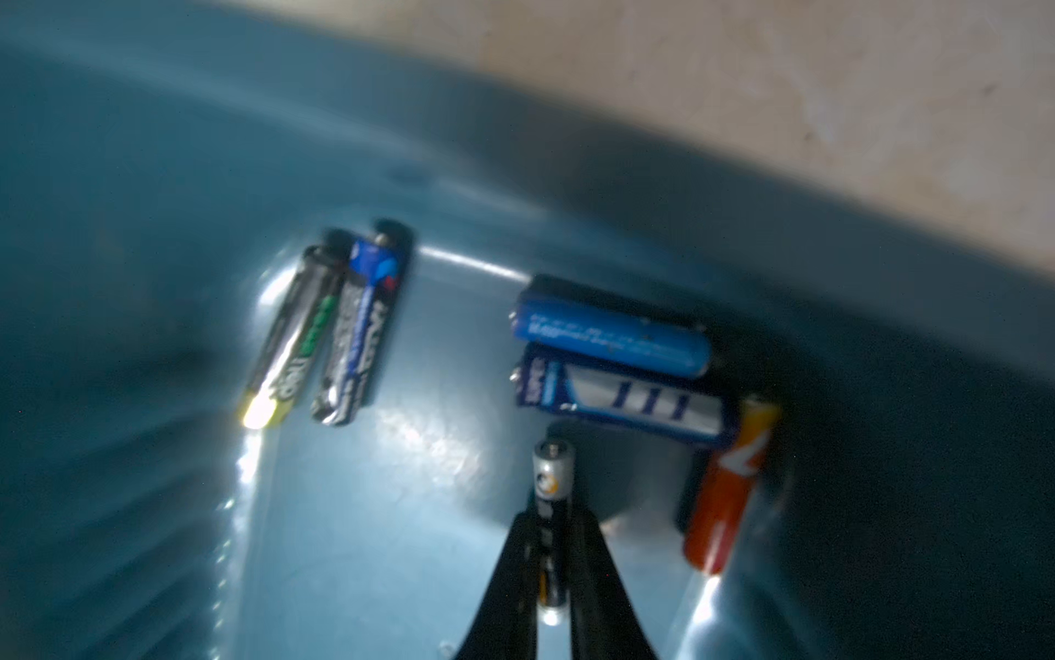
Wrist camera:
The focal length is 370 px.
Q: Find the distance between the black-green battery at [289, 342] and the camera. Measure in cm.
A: 8.2 centimeters
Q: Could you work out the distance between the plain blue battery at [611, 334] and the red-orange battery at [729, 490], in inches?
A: 1.8 inches
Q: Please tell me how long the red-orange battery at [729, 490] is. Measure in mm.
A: 44 millimeters
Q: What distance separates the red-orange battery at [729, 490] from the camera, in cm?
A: 8.5 centimeters
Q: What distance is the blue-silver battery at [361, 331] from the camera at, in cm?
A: 8.4 centimeters
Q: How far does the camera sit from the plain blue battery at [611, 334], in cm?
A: 7.7 centimeters
